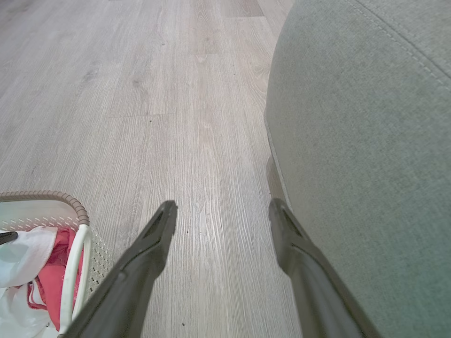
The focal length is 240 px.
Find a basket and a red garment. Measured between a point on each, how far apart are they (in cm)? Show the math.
Basket: at (23, 210), depth ≈ 32.3 cm
Red garment: at (50, 277), depth ≈ 30.9 cm
Gap across the image ≈ 9.9 cm
Depth gap = 32.3 − 30.9 = 1.4 cm
Total distance = √(gap across the image² + depth gap²) = √(9.9² + 1.4²) = 10.0 cm
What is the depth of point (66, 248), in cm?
33.4
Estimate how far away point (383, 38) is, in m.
0.171
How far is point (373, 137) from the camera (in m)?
0.165
